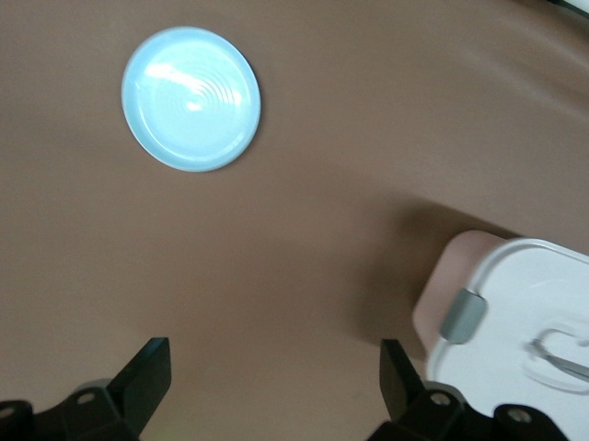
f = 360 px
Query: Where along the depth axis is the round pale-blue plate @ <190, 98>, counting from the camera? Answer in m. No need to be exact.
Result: ~0.49 m
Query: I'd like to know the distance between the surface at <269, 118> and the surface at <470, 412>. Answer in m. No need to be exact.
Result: ~0.46 m
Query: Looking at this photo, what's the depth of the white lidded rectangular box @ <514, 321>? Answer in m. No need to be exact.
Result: ~0.42 m
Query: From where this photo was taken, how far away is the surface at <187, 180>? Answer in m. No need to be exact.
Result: ~0.52 m
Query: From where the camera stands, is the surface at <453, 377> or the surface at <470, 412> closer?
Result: The surface at <470, 412>
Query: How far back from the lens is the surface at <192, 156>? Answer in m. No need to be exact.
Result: ~0.51 m
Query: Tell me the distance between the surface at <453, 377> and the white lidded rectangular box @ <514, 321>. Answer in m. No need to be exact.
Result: ~0.10 m
